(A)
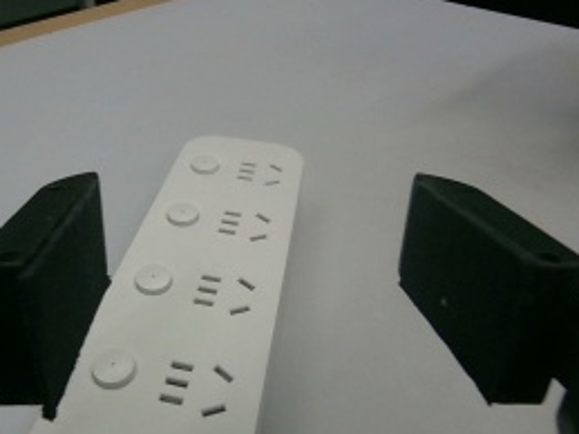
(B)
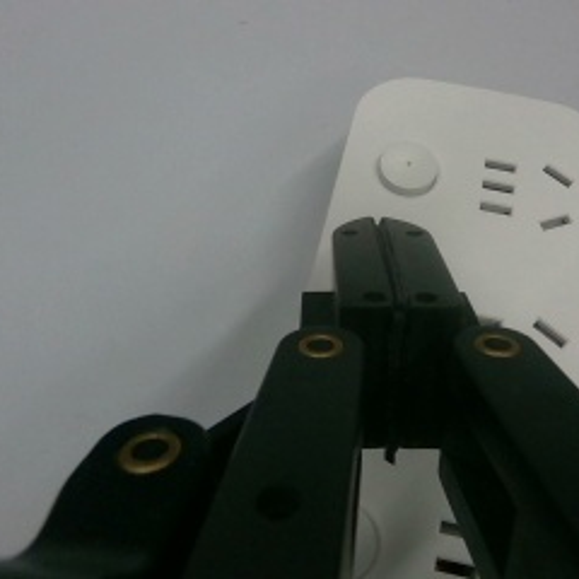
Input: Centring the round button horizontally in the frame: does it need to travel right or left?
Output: Left.
